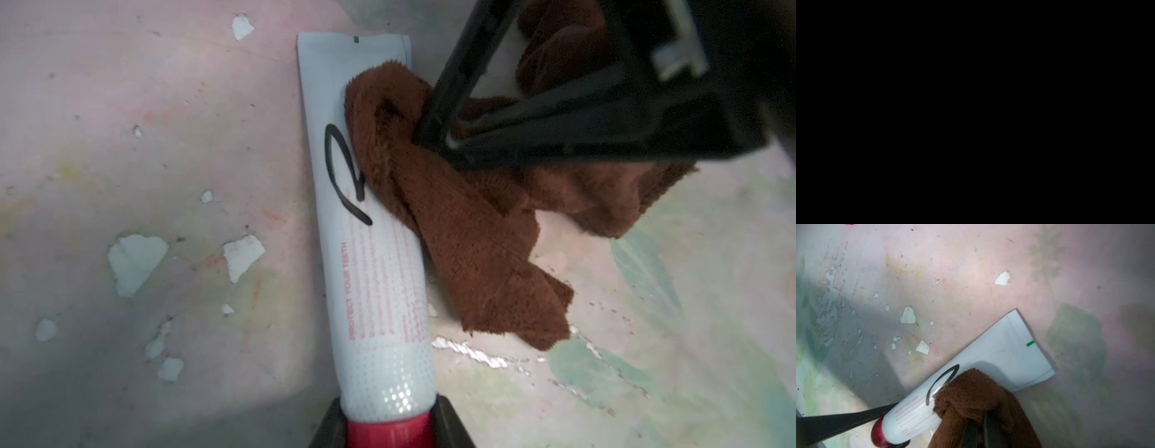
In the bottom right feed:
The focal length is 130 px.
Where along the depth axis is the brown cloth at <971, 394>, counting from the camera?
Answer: The depth is 0.080 metres.
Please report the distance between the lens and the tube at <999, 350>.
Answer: It's 0.091 metres away.
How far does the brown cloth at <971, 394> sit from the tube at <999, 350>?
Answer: Around 0.034 metres.
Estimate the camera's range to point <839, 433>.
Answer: 0.099 metres or so.
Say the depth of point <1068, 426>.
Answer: It's roughly 0.086 metres from the lens.
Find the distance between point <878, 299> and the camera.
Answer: The depth is 0.148 metres.
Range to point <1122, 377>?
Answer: Approximately 0.075 metres.
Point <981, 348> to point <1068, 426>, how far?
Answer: That's roughly 0.077 metres.
